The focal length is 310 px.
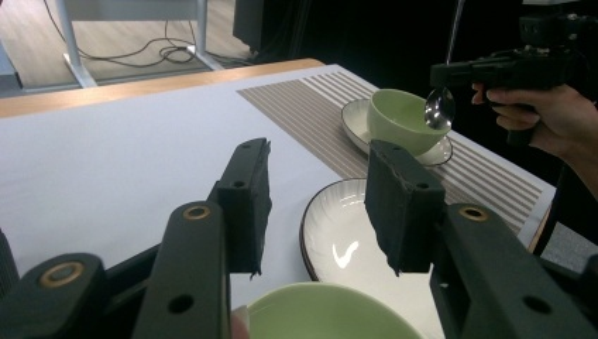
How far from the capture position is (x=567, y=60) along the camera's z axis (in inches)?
12.00

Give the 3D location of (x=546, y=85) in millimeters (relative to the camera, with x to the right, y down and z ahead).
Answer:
(261, -88, 319)

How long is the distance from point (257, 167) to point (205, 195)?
0.856 feet

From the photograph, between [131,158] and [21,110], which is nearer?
[131,158]

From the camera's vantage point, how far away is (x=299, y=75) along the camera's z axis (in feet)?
2.09

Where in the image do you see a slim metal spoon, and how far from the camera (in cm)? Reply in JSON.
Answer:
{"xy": [440, 108], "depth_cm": 34.8}

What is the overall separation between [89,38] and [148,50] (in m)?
0.37

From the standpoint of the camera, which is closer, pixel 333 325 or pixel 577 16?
pixel 333 325

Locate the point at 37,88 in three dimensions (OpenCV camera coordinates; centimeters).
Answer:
(-125.6, -38.9, 145.9)

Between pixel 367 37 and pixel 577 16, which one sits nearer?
pixel 577 16

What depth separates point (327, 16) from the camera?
1.64 meters

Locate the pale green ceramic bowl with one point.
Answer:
(398, 119)

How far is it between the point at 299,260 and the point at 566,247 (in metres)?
1.75

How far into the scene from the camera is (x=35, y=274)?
0.179 feet

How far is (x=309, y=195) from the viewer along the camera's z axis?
1.208ft

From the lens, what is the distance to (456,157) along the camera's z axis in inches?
20.28

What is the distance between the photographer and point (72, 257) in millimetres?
59

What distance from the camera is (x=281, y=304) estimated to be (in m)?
0.18

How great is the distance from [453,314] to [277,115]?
17.71 inches
